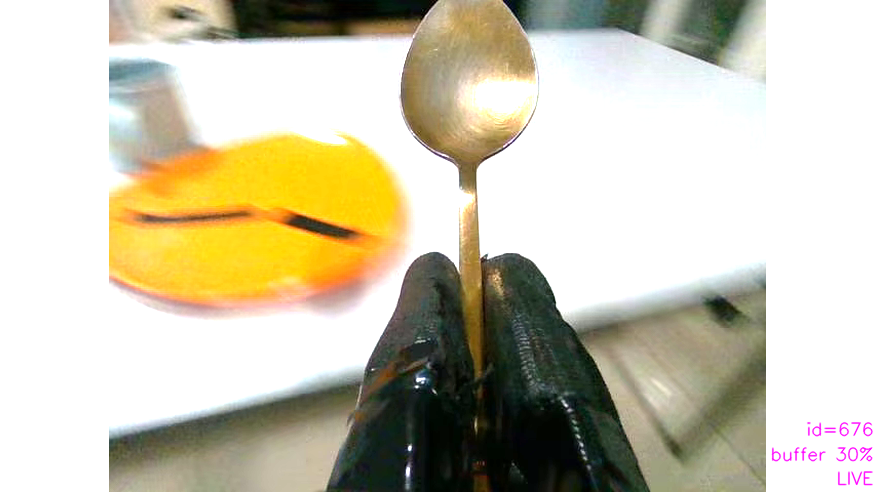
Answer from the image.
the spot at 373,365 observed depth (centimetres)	6.4
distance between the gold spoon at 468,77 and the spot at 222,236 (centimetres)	25.2
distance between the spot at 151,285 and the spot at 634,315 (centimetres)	31.9
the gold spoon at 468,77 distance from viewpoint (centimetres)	11.7
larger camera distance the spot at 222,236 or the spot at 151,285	spot at 222,236
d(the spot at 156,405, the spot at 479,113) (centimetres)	21.9
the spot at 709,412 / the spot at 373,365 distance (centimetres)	106.2
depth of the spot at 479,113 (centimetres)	11.7
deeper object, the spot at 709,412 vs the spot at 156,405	spot at 709,412
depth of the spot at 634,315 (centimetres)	29.0
